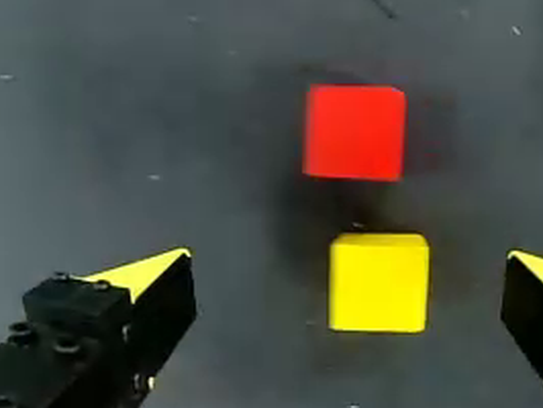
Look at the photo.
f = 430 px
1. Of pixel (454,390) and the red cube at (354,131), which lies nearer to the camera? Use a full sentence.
In this photo, of pixel (454,390) and the red cube at (354,131), the one closer to the camera is the red cube at (354,131).
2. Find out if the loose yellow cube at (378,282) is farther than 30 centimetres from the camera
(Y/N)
N.
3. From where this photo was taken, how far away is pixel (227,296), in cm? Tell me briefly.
Along the camera's viewing axis, pixel (227,296) is 18.4 centimetres out.
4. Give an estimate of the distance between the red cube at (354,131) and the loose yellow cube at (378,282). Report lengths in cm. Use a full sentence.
The distance of the red cube at (354,131) from the loose yellow cube at (378,282) is about 5.0 centimetres.
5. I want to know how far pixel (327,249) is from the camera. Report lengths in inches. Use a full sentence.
The estimated depth of pixel (327,249) from the camera is 6.7 inches.
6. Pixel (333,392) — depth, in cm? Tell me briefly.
Pixel (333,392) is at a depth of 17.3 centimetres.
